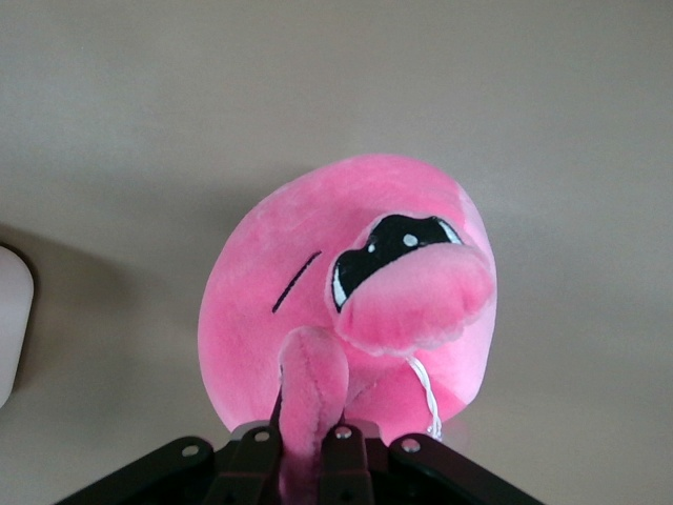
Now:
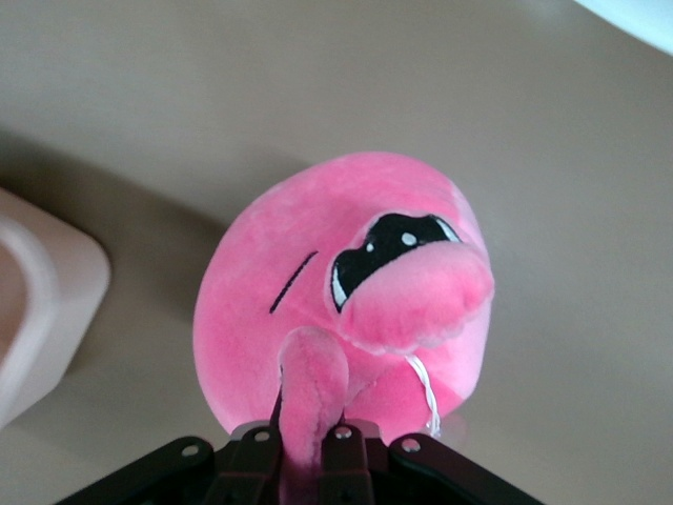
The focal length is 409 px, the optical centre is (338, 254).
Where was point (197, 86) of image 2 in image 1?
[76, 78]
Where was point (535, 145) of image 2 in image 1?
[443, 65]
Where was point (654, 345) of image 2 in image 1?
[619, 261]
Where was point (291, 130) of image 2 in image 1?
[180, 104]
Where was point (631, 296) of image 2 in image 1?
[583, 211]
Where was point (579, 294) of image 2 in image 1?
[524, 219]
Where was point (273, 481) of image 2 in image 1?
on the gripper
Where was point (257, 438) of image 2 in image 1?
on the gripper
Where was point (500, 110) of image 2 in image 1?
[395, 35]
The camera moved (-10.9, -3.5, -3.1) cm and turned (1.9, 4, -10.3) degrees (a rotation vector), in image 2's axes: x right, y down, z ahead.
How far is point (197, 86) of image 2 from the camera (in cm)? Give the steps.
Match in image 1: (76, 78)
Lens distortion: small
Corrected for the turn = (76, 78) rotated by (-1.9, -4, 10.3) degrees = (75, 39)
Disparity in x = 75 - 197 = -122 px
Pixels from centre = 75 - 338 = -263 px
Depth = (focal length * move right - pixels from centre * move ahead) / disparity = (409 * (-10.9) - (-263) * (-3.1)) / (-122) = (-4458.1 - 815.3) / (-122) = -5273.4 / (-122) = 43.2 cm
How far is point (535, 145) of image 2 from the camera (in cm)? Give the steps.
Match in image 1: (443, 65)
Lens distortion: small
Corrected for the turn = (443, 65) rotated by (-1.9, -4, 10.3) degrees = (442, 103)
Disparity in x = 442 - 535 = -93 px
Pixels from centre = 442 - 338 = 104 px
Depth = (focal length * move right - pixels from centre * move ahead) / disparity = (409 * (-10.9) - 104 * (-3.1)) / (-93) = (-4458.1 - (-322.4)) / (-93) = -4135.7 / (-93) = 44.5 cm
